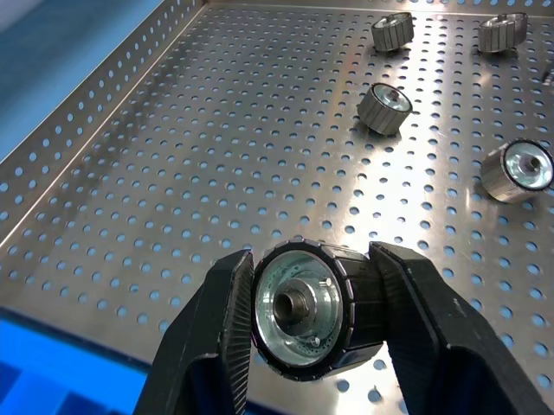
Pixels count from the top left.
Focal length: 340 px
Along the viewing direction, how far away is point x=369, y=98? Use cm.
27.7 cm

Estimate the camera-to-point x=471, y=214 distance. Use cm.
24.4 cm

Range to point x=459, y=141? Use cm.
28.4 cm

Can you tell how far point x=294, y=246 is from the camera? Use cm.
9.8 cm

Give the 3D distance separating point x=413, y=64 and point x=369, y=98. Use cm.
11.2 cm

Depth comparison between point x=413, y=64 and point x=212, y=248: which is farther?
point x=413, y=64

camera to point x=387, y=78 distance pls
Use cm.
34.1 cm

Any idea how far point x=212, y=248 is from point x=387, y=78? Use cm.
24.4 cm

